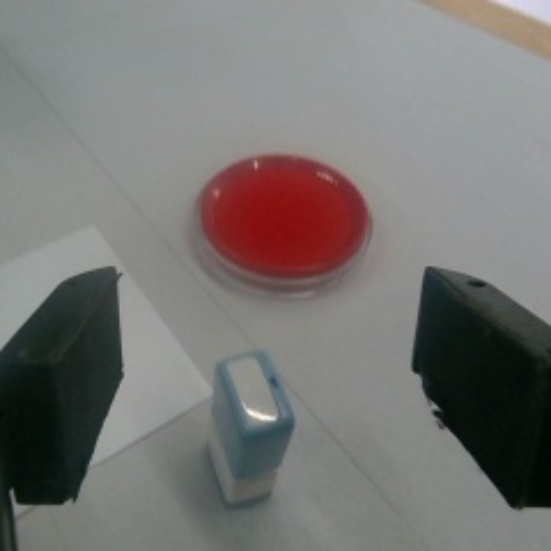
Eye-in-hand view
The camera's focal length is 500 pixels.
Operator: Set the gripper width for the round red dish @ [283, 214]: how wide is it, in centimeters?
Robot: Around 7.4 centimeters
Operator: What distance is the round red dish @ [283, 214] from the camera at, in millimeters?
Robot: Around 229 millimeters
